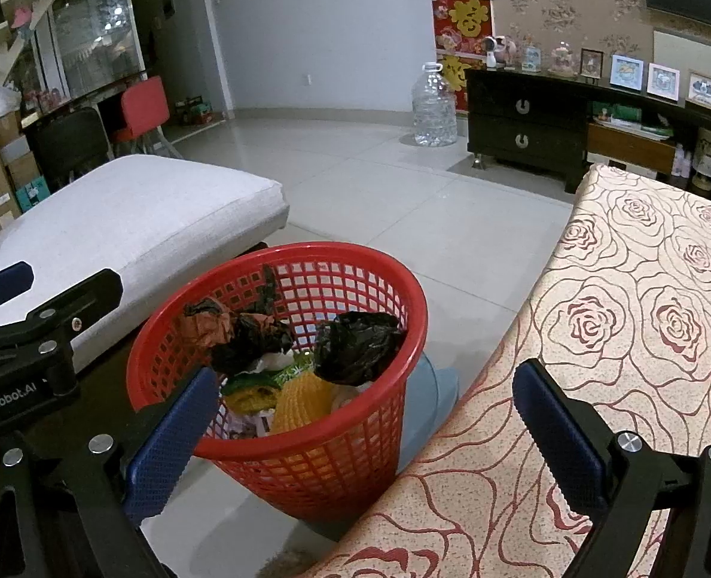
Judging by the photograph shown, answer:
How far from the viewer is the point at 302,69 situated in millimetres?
2397

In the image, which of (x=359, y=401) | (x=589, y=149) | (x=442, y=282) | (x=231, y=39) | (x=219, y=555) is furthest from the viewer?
(x=231, y=39)

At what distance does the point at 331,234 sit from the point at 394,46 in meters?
1.390

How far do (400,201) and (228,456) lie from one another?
1.271m

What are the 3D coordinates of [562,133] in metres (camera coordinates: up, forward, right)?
(0.569, 1.131, 0.772)

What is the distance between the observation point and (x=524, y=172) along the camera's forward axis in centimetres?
140.3

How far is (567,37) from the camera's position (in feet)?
3.850

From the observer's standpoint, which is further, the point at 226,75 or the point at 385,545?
the point at 226,75

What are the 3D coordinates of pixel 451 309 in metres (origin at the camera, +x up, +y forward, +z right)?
(-0.051, 0.878, 0.232)

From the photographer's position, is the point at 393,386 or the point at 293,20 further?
the point at 293,20

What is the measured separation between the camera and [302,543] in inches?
19.48

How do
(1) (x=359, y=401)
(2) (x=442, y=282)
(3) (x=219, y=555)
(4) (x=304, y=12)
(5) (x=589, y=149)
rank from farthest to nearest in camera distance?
(4) (x=304, y=12), (5) (x=589, y=149), (2) (x=442, y=282), (3) (x=219, y=555), (1) (x=359, y=401)

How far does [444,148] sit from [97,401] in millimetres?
1754

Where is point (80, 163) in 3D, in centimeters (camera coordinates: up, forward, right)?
(73.1, 170.1, -169.7)

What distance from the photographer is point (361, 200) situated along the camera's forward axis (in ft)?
4.584

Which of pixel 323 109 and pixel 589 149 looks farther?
pixel 323 109

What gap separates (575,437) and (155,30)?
17.802ft

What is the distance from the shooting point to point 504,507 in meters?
0.178

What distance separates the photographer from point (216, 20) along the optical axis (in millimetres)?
2680

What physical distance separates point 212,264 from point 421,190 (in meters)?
1.036

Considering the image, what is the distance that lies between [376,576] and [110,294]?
0.199m

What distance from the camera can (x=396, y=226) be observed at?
1.209 metres

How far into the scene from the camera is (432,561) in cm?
16.2
